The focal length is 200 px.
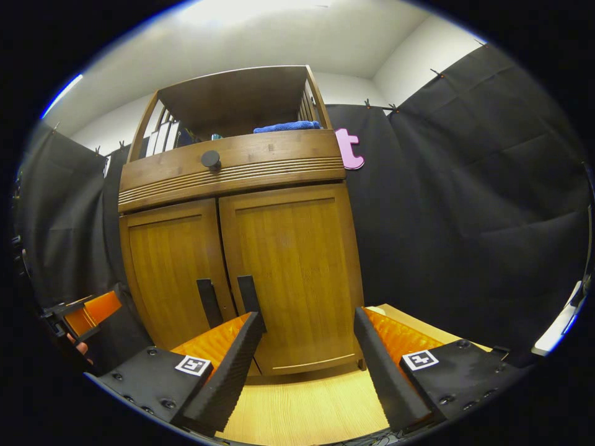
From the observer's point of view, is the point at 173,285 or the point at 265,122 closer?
the point at 173,285

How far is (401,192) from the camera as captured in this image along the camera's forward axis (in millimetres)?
1066

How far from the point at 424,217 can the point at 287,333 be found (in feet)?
3.46

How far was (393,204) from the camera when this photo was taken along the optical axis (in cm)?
105.6

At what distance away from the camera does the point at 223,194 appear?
0.41 metres

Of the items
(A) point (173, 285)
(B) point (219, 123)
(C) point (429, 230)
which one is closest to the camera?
(A) point (173, 285)

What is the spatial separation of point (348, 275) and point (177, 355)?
1.283 ft

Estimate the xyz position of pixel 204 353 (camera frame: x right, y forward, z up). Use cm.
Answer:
(-5.2, 7.7, -8.0)

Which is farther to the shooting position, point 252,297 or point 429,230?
point 429,230

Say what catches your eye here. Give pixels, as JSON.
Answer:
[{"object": "pale wooden tabletop", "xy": [307, 409]}]

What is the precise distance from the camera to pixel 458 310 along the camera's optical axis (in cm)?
71.1

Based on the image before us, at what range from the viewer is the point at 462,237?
772mm

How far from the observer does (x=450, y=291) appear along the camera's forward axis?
0.80 meters

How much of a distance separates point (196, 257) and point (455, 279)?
1174 millimetres

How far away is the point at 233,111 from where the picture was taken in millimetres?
730

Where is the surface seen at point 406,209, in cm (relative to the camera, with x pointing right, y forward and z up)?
(64.8, 105.4, 9.8)

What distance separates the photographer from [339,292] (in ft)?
1.33

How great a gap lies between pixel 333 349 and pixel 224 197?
49.2cm
